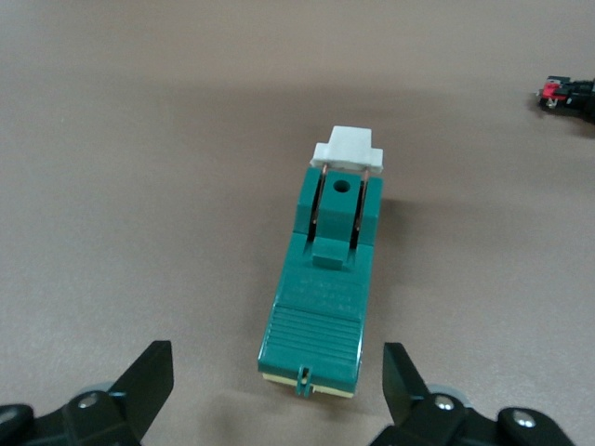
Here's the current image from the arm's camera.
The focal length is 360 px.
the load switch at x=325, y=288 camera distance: 17.0 centimetres
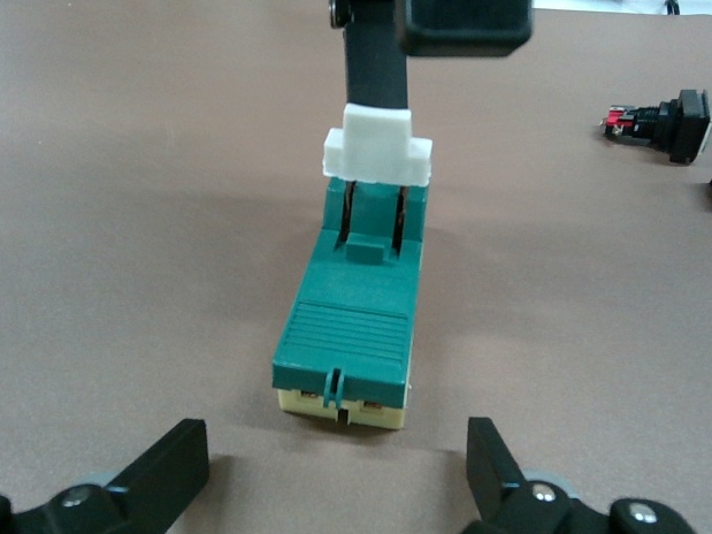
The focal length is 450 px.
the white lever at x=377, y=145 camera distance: 16.9 centimetres
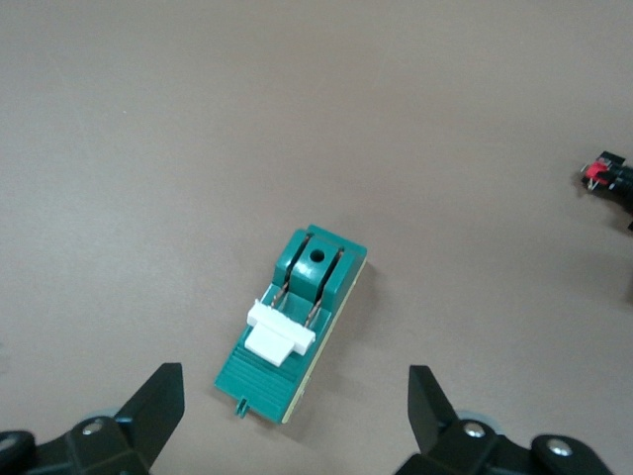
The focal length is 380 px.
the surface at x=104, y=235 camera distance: 29.3 centimetres
